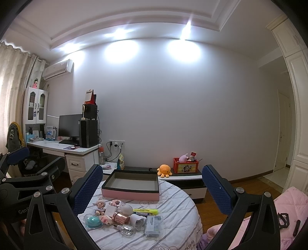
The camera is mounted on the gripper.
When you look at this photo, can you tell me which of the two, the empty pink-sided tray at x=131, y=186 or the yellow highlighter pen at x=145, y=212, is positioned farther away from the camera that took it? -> empty pink-sided tray
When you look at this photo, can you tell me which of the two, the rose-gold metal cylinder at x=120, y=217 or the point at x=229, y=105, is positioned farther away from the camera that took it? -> point at x=229, y=105
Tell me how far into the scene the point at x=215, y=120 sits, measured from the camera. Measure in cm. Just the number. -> 165.4
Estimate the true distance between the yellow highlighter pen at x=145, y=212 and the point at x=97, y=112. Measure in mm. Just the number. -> 1651
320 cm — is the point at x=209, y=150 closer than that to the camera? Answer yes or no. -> Yes
